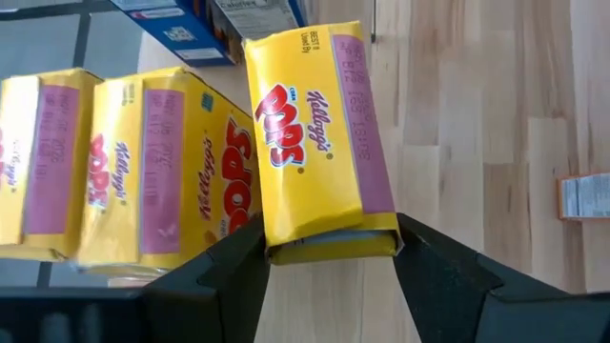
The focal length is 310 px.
Tell me the width of the yellow cereal box at (331, 222) in the real world. Give it in cm.
3.5
How long is the yellow cereal box at (331, 222) in reality in cm?
7.1
Depth to the yellow cereal box at (331, 222), please. Give it in cm.
8.1
